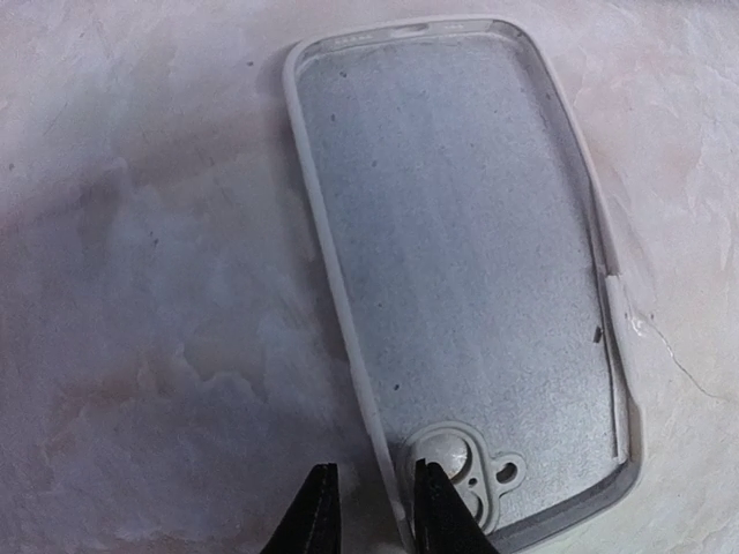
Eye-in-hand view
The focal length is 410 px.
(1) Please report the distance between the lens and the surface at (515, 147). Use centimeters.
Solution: Approximately 10.9 cm
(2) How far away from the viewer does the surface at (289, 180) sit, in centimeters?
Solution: Approximately 10.3 cm
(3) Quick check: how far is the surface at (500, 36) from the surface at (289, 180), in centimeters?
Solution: Approximately 8.2 cm
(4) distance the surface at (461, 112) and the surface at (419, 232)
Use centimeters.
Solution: Approximately 3.8 cm
